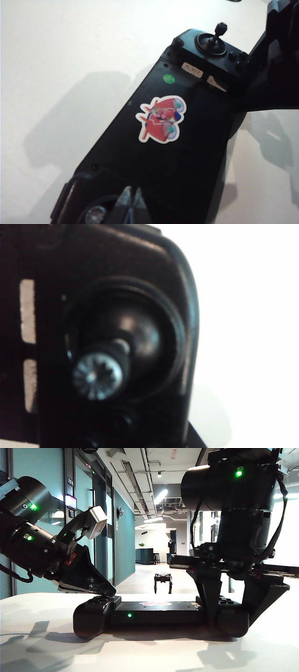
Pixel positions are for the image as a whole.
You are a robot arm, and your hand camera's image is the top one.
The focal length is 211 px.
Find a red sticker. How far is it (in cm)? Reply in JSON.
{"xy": [161, 119], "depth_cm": 15.2}
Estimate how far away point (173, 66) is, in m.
0.185
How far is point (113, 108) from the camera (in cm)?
17.8
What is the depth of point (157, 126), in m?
0.148
